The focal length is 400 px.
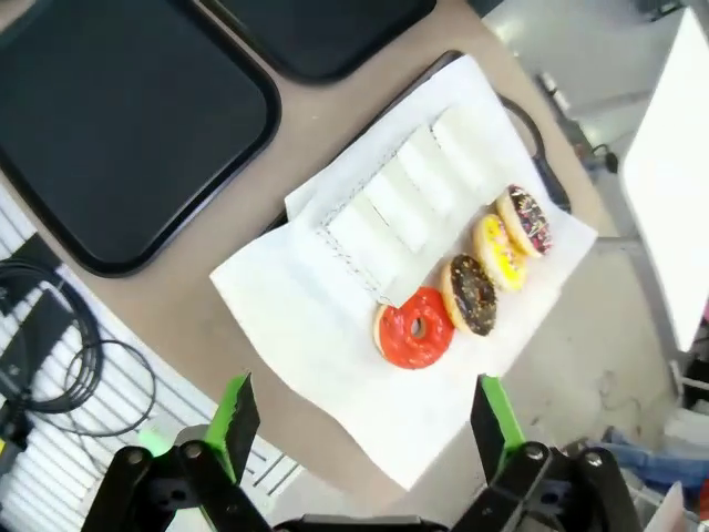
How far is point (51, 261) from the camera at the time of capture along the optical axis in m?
0.432

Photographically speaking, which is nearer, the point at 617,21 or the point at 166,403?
the point at 166,403

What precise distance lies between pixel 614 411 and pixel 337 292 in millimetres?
2324

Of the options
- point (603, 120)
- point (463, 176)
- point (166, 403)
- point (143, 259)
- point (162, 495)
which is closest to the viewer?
point (162, 495)

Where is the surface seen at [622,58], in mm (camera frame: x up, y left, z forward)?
(1367, -1690, 1870)

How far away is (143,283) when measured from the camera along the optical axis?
1.168 ft

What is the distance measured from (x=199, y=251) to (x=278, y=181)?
0.349 feet

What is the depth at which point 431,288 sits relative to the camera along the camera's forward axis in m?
0.424

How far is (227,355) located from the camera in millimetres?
391

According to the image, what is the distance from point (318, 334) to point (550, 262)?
0.316 metres

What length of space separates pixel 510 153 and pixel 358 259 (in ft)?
0.855

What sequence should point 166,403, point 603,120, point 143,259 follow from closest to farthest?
1. point 143,259
2. point 166,403
3. point 603,120

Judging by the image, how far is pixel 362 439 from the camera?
1.363ft

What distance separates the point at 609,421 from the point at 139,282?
248.3cm

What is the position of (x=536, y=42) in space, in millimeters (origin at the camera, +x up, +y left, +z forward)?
(1134, -890, 1597)

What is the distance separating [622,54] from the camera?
73.57 inches

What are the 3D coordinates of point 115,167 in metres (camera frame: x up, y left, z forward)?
(0.105, 0.236, 0.337)

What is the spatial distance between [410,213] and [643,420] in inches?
109.61

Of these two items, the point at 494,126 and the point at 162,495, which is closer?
the point at 162,495

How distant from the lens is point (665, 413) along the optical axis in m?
2.267

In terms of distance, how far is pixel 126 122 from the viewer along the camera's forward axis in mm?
337

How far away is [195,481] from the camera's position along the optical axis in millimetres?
80

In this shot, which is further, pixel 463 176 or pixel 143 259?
pixel 463 176
